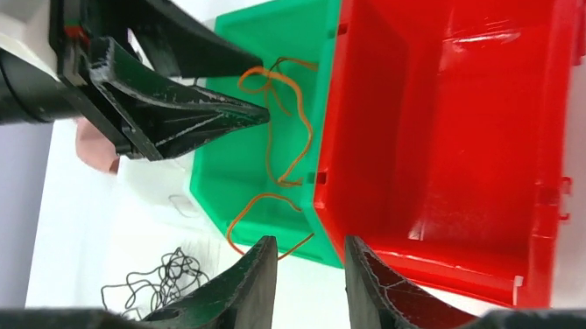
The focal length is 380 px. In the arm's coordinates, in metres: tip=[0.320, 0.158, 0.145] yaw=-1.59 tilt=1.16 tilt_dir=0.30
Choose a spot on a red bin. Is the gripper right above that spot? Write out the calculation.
Red bin: pixel (460, 119)
Where the gripper would land: (405, 248)
Offset right in the picture ≈ 0.027 m
Offset up in the picture ≈ 0.087 m
Picture right, in the arm's axes = (cos(yaw), sin(yaw)) = (cos(-1.59), sin(-1.59)) = (-0.019, -1.000)
Picture up, in the arm's axes = (-sin(yaw), cos(yaw)) = (1.000, -0.019)
Move = offset right · picture right + offset up · picture up = 0.027 · (-0.019, -1.000) + 0.087 · (1.000, -0.019) = (0.086, -0.029) m
New position = tip + move = (0.320, 0.158) + (0.086, -0.029) = (0.406, 0.129) m
Length of the move = √(0.086² + (-0.029)²) = 0.091 m
Lined up (within 0.02 m)? 0.091 ≥ 0.02, so no
